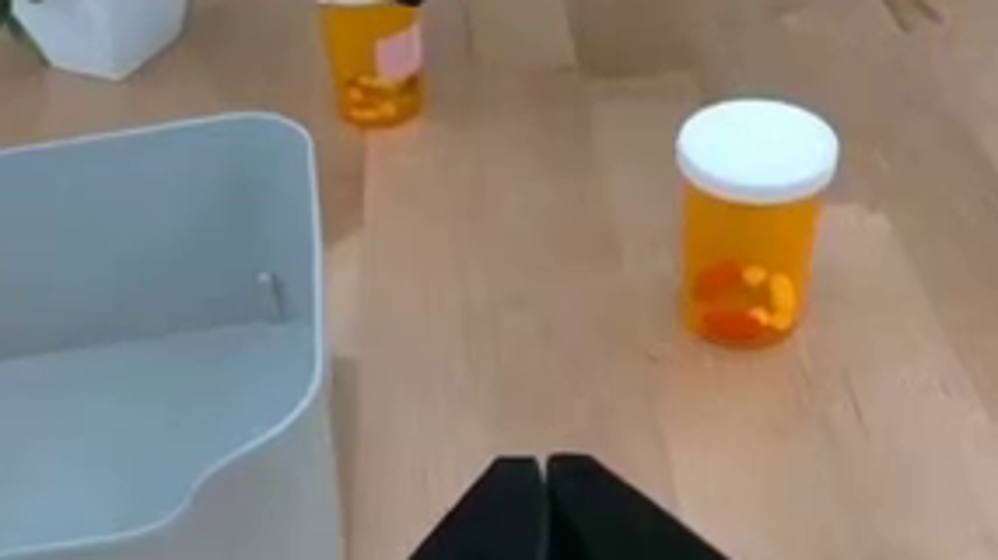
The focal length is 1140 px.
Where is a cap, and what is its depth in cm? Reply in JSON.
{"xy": [754, 141], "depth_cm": 33.3}
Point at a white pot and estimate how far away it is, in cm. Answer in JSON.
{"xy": [99, 22], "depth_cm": 49.5}
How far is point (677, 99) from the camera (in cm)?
46.5
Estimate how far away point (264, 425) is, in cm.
35.3
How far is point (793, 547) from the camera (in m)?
0.301
